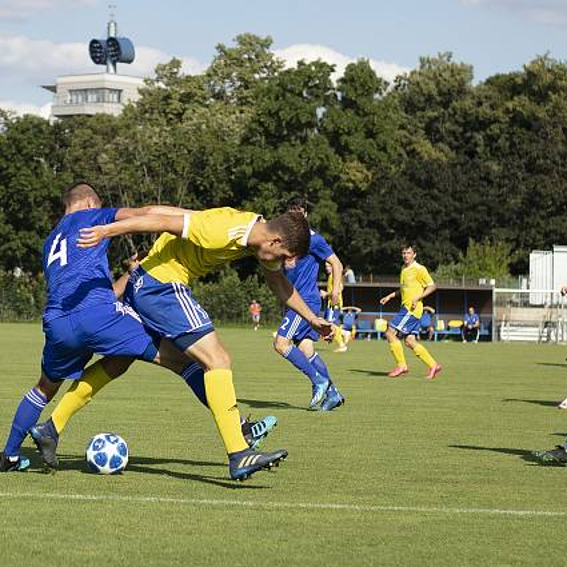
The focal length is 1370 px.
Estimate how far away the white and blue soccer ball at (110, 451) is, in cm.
991.4
